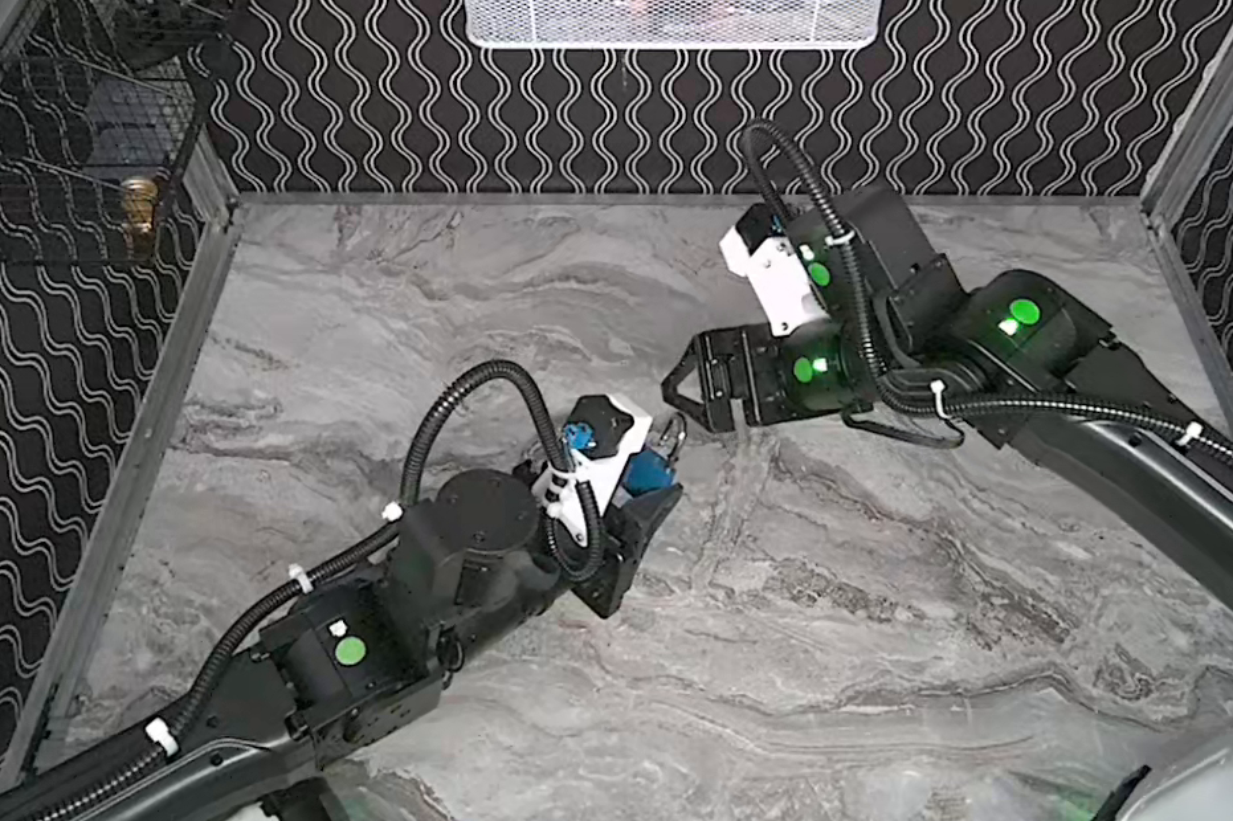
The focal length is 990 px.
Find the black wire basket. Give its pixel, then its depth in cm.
(61, 141), 94.2 cm
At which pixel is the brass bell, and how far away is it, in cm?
(137, 192), 82.1 cm
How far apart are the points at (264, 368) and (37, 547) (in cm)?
26.9
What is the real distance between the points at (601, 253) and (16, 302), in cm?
59.2
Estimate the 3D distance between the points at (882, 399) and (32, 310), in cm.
76.1
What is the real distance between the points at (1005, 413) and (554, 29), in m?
0.592
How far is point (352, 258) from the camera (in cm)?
116.6
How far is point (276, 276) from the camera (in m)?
1.148
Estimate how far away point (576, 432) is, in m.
0.579
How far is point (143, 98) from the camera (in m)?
0.921
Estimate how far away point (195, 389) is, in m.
1.056
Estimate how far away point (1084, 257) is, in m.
1.168
